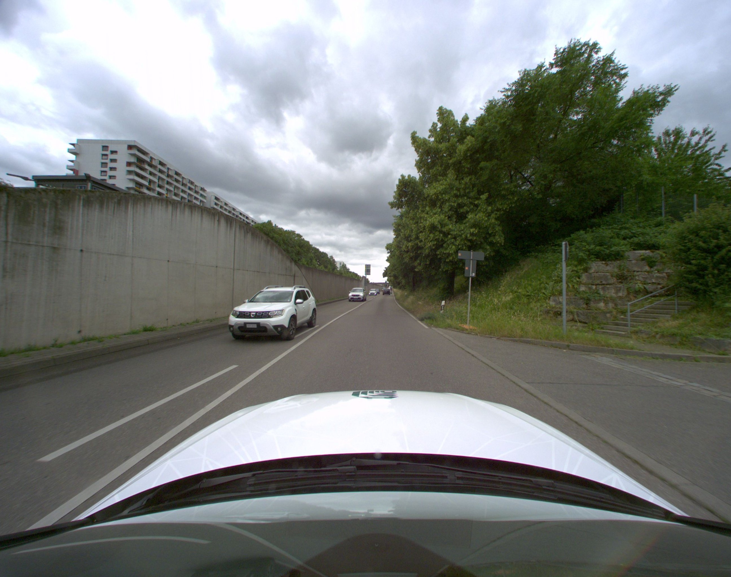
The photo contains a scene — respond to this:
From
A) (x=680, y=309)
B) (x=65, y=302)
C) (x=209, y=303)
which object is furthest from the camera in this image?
(x=209, y=303)

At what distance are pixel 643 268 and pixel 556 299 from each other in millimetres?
3747

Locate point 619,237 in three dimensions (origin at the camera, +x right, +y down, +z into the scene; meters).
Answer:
(11.99, -2.35, 13.17)

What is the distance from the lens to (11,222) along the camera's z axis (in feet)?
17.7

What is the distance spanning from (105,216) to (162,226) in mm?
1786

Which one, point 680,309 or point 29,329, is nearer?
point 29,329

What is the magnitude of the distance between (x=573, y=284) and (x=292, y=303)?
10883mm

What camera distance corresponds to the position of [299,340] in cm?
795

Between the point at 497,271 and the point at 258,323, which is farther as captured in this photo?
the point at 497,271

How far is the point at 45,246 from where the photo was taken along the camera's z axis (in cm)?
595

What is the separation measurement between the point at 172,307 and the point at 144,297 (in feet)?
3.69

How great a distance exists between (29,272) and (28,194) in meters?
1.59

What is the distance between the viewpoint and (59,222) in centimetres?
621

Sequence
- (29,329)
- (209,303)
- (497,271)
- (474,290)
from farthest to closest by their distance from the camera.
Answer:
(497,271), (474,290), (209,303), (29,329)

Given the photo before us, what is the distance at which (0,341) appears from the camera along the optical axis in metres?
5.28

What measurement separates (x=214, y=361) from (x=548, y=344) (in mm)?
8313

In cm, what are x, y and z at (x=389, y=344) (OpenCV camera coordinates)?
(50, 155, 753)

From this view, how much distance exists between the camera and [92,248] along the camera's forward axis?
6.90 meters

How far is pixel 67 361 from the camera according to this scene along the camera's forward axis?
554 cm

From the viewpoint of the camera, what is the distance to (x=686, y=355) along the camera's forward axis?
6256 millimetres

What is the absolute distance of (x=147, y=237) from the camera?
8.43m

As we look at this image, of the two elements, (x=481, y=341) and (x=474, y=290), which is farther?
(x=474, y=290)

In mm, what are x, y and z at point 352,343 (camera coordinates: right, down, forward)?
(-521, 1570, 7737)
